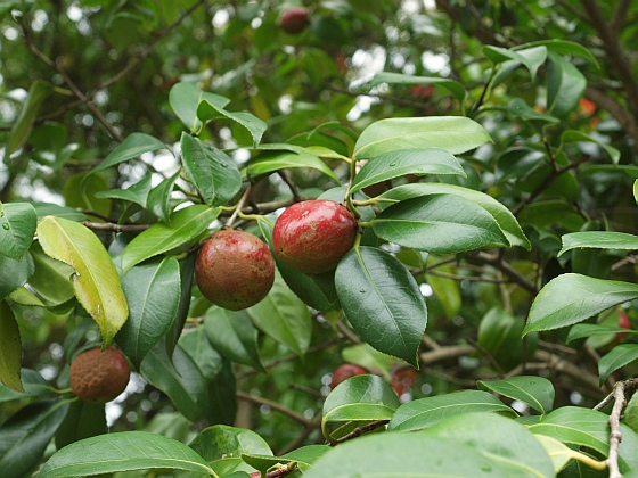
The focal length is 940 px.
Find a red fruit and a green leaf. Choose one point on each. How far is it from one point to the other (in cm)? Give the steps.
Red fruit: at (313, 236), depth ≈ 49.3 cm
Green leaf: at (472, 197), depth ≈ 50.5 cm
Offset across the image ≈ 8.8 cm
Depth offset = 50.5 − 49.3 = 1.2 cm
Straight-line distance = √(offset across the image² + depth offset²) = √(8.8² + 1.2²) = 8.9 cm
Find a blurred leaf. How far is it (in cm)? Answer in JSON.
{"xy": [87, 271], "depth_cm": 50.0}
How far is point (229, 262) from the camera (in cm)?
51.4
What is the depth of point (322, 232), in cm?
49.4
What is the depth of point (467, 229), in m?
0.468
